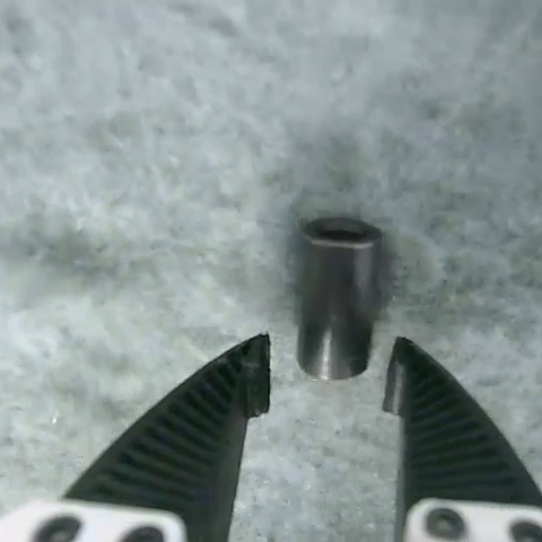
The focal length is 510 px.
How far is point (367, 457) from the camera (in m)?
0.148
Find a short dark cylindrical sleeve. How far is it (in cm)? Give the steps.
Pixel: (341, 299)
Edge pixels: (338, 379), (342, 218)
Size in pixels = sqrt((342 - 338)^2 + (379 - 218)^2) = 161 px
True size: about 3.7 cm
Depth = focal length * true size / size in pixels = 510 * 3.7 / 161 = 11.7 cm
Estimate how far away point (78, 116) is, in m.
0.113
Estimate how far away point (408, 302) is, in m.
0.127
